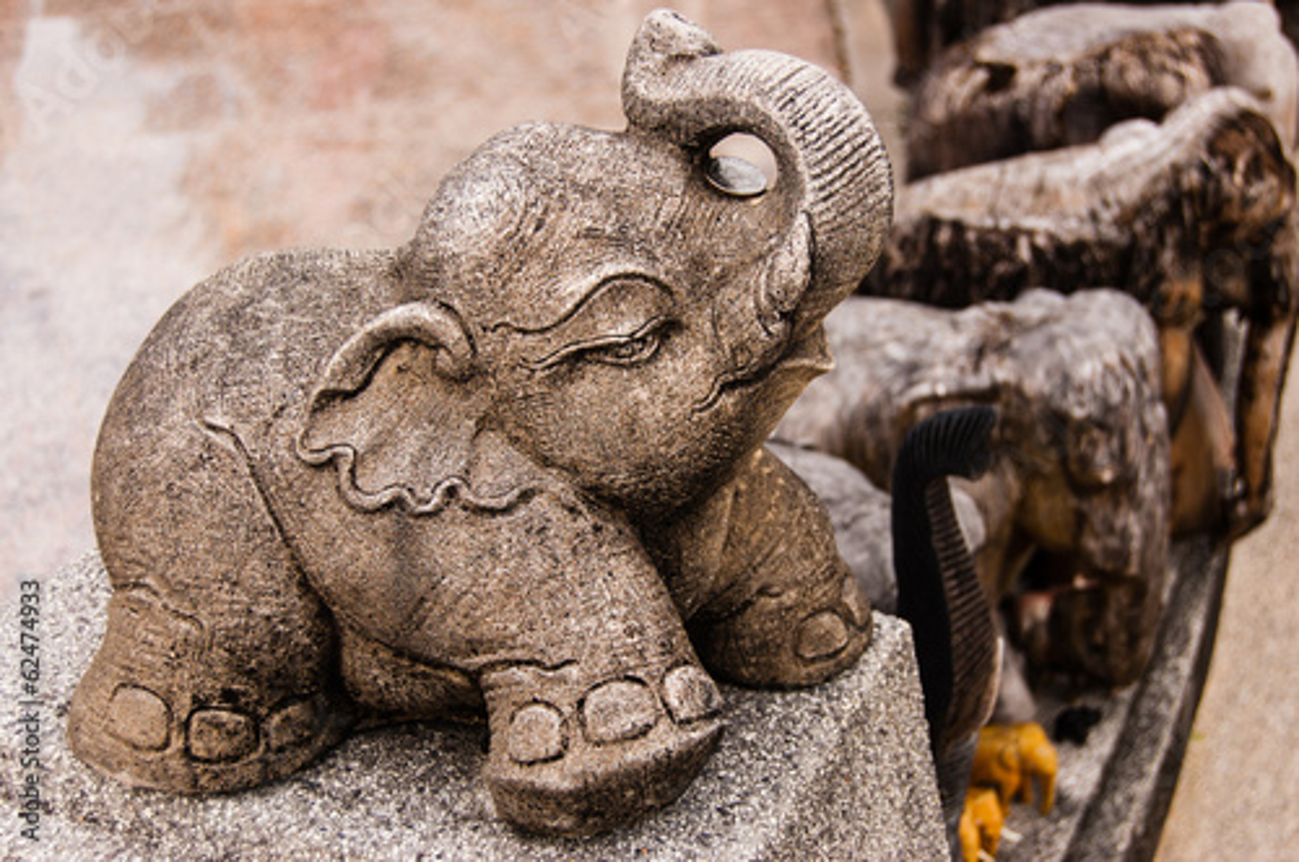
Can you estimate how wide the stone elephant statue actually is?
Answer: 0.283 m.
How much does the stone elephant statue measure along its longest side?
Answer: 0.460 m.
